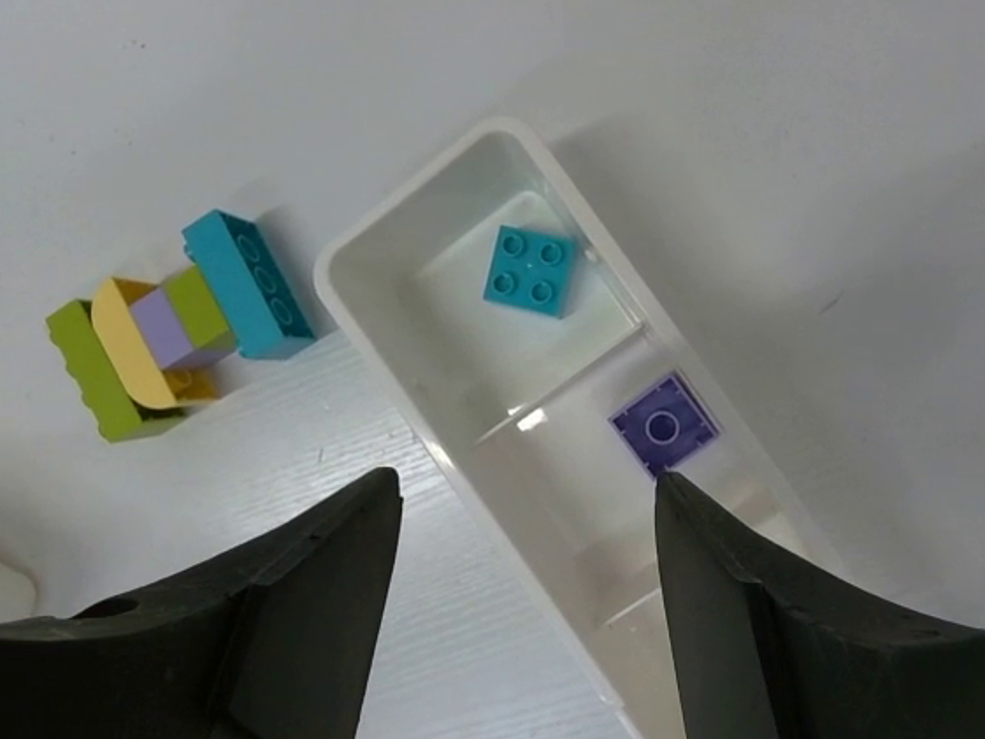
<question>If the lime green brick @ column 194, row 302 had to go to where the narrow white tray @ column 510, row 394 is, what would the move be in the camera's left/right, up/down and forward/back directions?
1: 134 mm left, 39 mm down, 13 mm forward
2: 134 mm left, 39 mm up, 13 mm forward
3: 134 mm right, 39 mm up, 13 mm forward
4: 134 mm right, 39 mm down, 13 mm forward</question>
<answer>4</answer>
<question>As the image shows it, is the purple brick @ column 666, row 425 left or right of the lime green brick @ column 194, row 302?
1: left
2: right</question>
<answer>2</answer>
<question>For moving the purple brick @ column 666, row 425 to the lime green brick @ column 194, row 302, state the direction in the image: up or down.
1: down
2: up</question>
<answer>2</answer>
